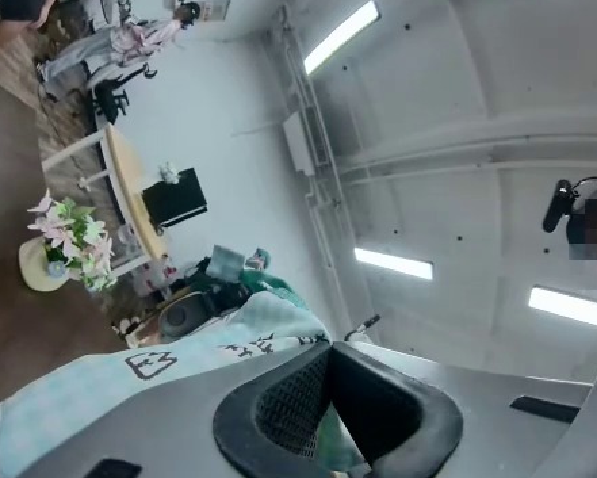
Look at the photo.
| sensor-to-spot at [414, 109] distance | 2.0m. |
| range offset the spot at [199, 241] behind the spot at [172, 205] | 1.5m. |
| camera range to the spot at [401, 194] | 2.8m. |
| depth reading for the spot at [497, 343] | 2.1m. |
